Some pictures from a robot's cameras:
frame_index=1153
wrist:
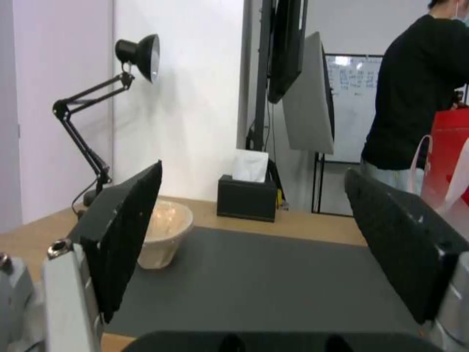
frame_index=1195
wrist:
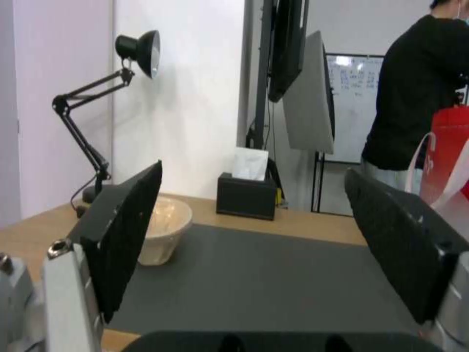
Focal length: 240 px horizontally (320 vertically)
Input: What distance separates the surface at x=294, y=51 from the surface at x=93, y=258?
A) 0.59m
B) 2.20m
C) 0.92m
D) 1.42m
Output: C
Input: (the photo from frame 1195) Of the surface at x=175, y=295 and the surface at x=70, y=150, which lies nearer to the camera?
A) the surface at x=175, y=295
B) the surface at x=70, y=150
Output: A
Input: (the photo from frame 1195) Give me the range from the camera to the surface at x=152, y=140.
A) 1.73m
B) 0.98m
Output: B
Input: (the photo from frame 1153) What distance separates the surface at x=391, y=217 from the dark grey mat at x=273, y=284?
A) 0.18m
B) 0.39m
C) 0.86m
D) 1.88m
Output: B
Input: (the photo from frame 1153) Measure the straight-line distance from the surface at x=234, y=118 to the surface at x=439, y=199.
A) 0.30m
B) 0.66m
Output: B
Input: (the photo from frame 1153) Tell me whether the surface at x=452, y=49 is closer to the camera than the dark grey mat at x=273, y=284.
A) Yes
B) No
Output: B
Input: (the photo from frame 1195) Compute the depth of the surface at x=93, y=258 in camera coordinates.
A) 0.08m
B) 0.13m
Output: A
